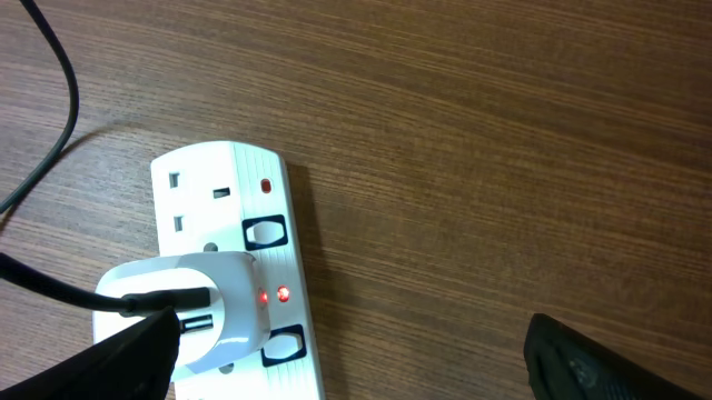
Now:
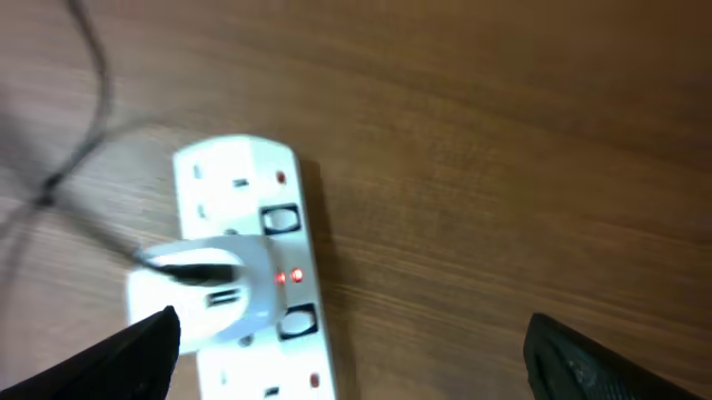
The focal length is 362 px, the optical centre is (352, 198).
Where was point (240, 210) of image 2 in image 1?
[221, 222]
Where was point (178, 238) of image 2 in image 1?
[155, 251]
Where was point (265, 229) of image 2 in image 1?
[248, 243]
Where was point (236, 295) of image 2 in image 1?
[208, 321]
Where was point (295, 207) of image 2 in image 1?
[282, 218]
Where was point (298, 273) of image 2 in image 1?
[284, 292]
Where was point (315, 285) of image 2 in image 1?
[303, 304]
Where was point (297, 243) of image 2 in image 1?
[283, 259]
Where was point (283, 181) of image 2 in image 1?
[268, 190]
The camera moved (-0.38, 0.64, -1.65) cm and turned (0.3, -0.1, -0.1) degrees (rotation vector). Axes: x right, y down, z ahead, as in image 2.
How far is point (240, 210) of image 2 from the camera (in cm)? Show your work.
In image 1: (221, 222)
Lens distortion: small
Without the rotation = (221, 222) rotated by (-0.3, 0.1, 0.1) degrees = (222, 224)
Shift in x = 222 − 240 = -18 px
Pixels from centre = 222 − 352 = -130 px
Depth = (focal length × move right − pixels from centre × move ahead) ÷ shift = (362 × (-0.38) − (-130) × (-1.65)) ÷ (-18) = (-137.56 − 214.5) ÷ (-18) = -352.06 ÷ (-18) = 19.6 cm
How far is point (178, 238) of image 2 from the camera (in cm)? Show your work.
In image 1: (155, 251)
Lens distortion: small
Without the rotation = (155, 251) rotated by (-0.3, 0.1, 0.1) degrees = (156, 253)
Shift in x = 156 − 178 = -22 px
Pixels from centre = 156 − 352 = -196 px
Depth = (focal length × move right − pixels from centre × move ahead) ÷ shift = (362 × (-0.38) − (-196) × (-1.65)) ÷ (-22) = (-137.56 − 323.4) ÷ (-22) = -460.96 ÷ (-22) = 21.0 cm
